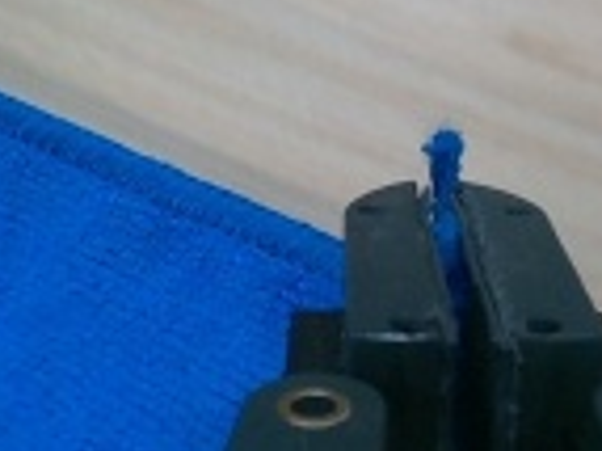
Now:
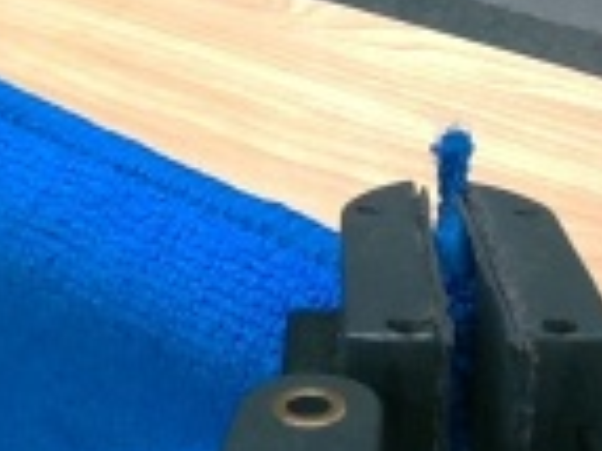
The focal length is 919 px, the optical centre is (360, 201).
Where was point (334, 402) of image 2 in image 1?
on the gripper
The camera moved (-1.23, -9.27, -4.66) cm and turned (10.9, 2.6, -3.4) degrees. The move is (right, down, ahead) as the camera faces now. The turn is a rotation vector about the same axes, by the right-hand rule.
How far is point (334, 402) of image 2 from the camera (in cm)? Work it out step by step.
In image 1: it moves with the camera, so can't triangulate
Depth ≈ 6.9 cm
